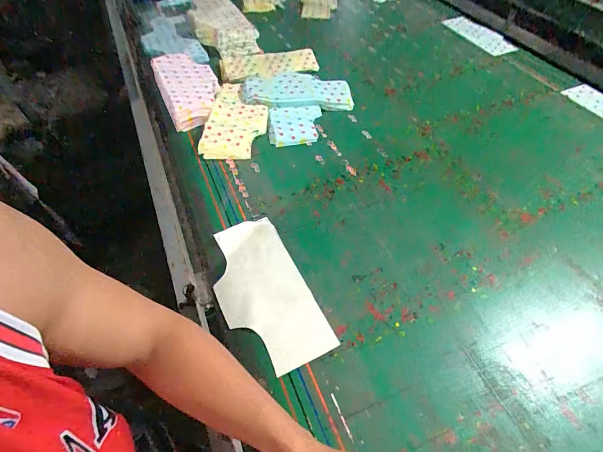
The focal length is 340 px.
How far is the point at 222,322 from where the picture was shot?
59.2 centimetres

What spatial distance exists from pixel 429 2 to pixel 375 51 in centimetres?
69.7

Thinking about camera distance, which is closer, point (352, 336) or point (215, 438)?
point (215, 438)

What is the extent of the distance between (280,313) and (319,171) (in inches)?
14.16

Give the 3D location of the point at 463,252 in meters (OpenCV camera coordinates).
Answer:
(0.320, 0.052, 0.669)

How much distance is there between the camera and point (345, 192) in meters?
0.753

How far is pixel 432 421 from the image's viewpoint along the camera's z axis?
1.587ft

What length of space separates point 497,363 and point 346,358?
0.784 feet

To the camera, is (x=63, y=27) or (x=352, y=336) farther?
(x=63, y=27)

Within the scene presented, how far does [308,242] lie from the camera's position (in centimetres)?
68.9

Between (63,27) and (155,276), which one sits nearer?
(155,276)

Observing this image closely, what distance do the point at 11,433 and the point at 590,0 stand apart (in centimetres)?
212.2

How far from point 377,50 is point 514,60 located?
0.455 metres

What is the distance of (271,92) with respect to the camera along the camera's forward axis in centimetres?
95.3

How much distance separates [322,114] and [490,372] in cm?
71.5

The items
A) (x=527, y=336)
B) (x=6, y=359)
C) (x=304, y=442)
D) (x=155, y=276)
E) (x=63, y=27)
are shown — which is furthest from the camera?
(x=63, y=27)

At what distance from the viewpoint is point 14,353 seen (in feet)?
0.695

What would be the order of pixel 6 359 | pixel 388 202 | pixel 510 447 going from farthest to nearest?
1. pixel 388 202
2. pixel 510 447
3. pixel 6 359

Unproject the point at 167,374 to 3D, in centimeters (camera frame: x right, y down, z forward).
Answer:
(-14.9, 16.5, 37.6)

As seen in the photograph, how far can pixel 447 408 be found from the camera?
0.493 meters

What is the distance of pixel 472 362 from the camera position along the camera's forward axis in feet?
1.749

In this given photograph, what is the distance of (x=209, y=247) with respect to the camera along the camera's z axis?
2.169 ft

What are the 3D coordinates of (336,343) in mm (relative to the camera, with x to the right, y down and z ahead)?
(58, 192, 552)
